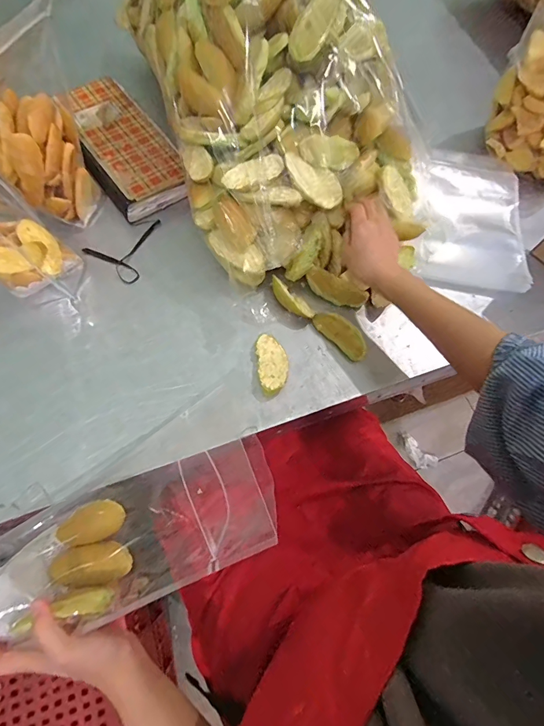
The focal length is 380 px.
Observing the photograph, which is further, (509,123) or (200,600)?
(509,123)

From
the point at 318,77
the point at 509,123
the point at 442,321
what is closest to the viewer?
the point at 442,321

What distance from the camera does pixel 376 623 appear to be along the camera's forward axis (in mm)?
234

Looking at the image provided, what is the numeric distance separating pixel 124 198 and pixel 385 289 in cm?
42.1

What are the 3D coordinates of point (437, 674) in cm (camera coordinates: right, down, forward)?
(7.7, 14.4, 17.7)

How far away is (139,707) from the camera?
1.086 feet

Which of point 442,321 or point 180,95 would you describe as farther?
point 180,95

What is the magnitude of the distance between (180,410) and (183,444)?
0.046 meters

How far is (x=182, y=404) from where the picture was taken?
1.682 ft

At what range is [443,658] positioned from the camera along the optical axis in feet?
0.593

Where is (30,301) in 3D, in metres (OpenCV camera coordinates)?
(-0.349, -0.089, 0.555)

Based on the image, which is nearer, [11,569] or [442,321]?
[11,569]

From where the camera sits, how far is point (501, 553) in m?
0.241

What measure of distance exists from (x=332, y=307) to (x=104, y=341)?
333 millimetres

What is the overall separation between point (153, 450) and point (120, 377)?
115 millimetres

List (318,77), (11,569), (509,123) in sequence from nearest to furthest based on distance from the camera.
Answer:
(11,569) < (318,77) < (509,123)

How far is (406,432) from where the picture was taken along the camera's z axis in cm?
115.3

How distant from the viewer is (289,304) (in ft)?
1.800

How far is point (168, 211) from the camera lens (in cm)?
61.8

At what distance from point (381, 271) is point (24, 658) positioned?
541 mm

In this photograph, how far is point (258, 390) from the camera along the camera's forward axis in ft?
1.705

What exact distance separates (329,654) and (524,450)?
9.63 inches

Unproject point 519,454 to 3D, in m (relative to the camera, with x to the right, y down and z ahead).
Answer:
(0.228, 0.084, 0.354)
